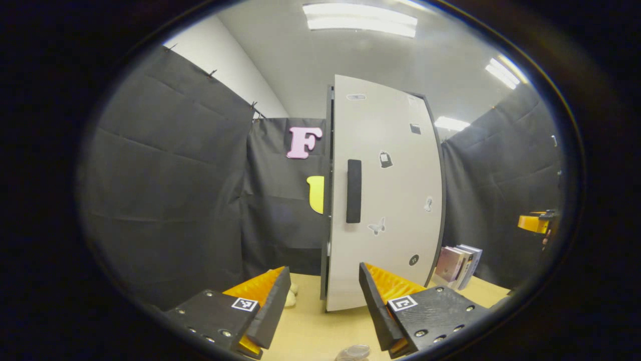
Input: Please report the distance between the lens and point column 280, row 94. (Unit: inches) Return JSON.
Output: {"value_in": 92.7}
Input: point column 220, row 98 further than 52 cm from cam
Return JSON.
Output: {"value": true}
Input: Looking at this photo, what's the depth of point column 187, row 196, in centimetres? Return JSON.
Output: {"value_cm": 71.0}
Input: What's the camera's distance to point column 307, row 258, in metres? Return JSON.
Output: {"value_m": 1.057}
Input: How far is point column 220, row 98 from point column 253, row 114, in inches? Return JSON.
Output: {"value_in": 17.7}
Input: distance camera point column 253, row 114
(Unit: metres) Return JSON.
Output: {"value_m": 1.346}
